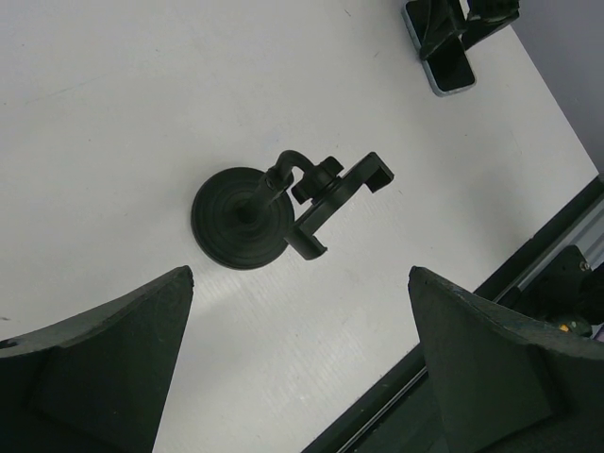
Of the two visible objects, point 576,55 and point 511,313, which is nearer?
point 511,313

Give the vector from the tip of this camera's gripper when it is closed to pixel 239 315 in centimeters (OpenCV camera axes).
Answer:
(-6.7, 7.1, 24.1)

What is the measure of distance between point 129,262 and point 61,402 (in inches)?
12.60

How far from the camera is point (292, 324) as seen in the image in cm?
40.8

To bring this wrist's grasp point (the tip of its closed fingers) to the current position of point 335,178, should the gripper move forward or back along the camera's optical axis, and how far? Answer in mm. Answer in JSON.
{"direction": "forward", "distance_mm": 74}

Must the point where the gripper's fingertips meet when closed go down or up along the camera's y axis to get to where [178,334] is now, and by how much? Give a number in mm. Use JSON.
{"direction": "down", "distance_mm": 20}

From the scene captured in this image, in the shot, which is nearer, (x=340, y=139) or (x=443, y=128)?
(x=340, y=139)

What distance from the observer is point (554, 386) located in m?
0.06

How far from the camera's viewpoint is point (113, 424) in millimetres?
89

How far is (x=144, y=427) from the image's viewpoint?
0.11 m

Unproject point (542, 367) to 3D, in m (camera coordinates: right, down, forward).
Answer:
(0.043, 0.025, 0.067)

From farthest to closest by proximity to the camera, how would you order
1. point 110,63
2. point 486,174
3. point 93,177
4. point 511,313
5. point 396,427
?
point 486,174, point 396,427, point 110,63, point 93,177, point 511,313

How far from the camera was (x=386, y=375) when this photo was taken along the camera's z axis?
0.43m

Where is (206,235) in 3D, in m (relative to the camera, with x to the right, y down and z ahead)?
(-0.101, 0.003, 0.381)

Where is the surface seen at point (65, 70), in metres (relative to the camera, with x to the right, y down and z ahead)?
(-0.244, -0.166, 0.375)

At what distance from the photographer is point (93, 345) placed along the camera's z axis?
0.08 meters

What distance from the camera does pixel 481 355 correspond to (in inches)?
3.51

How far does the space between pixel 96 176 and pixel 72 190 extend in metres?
0.03

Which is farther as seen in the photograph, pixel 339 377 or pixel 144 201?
pixel 339 377

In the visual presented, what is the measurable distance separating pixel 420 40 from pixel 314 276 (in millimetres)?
375

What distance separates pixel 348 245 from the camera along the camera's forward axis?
1.465 feet

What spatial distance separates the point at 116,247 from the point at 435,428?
413mm

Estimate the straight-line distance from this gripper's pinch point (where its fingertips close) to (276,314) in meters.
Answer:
0.27

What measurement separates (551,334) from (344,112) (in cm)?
43.4

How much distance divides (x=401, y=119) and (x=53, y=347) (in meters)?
0.50

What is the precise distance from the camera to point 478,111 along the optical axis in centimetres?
55.6

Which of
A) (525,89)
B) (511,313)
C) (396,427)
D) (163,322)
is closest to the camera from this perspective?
(511,313)
